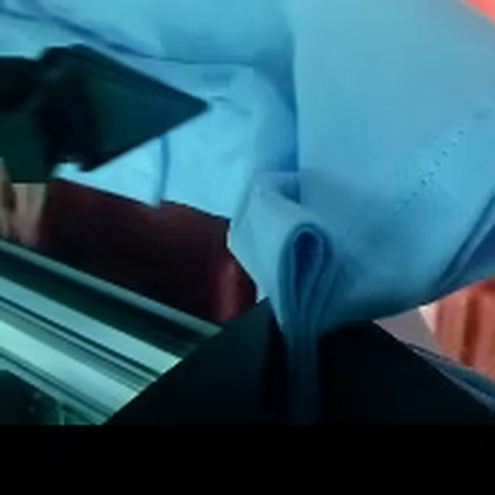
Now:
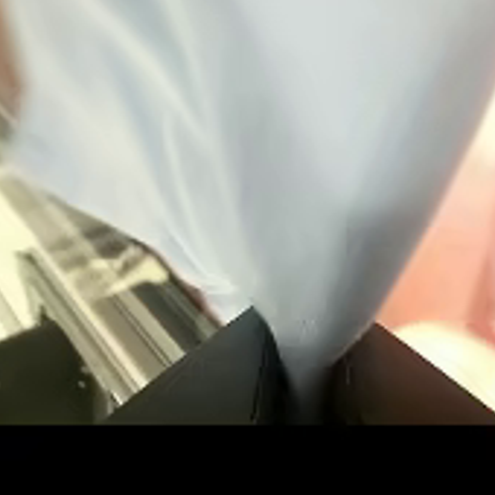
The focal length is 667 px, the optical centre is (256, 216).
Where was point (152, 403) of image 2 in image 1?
on the gripper
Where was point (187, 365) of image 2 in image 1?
on the gripper
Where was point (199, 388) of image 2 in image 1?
on the gripper
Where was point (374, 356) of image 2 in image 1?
on the gripper
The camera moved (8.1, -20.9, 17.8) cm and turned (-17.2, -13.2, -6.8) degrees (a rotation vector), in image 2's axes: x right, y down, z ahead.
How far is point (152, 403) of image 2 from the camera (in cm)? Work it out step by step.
Same point in image 1: it moves with the camera, so can't triangulate
Depth by eye ≈ 10.4 cm
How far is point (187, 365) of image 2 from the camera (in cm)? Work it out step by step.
Same point in image 1: it moves with the camera, so can't triangulate
Depth by eye ≈ 12.1 cm
